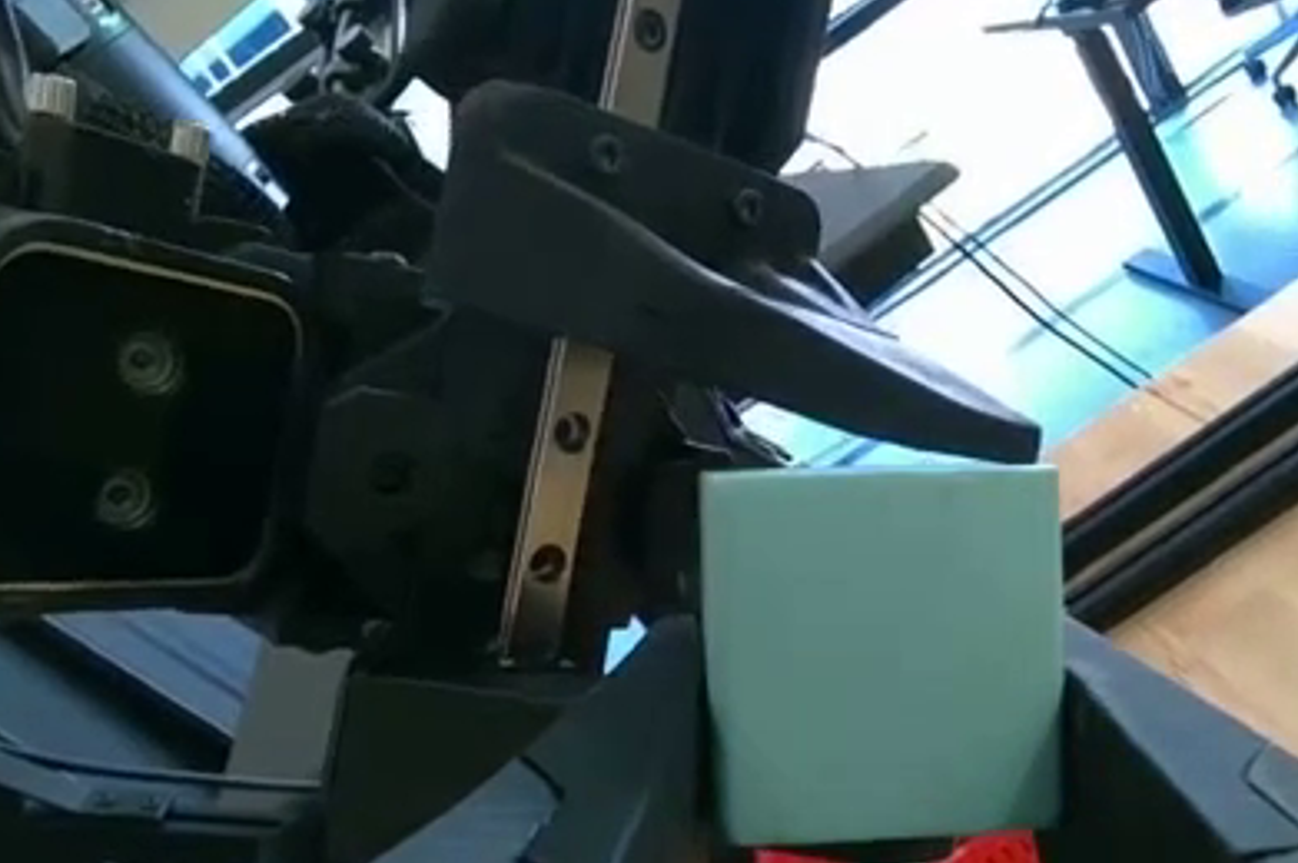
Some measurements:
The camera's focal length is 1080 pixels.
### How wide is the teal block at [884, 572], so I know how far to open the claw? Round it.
3 cm

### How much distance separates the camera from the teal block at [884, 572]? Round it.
9 cm

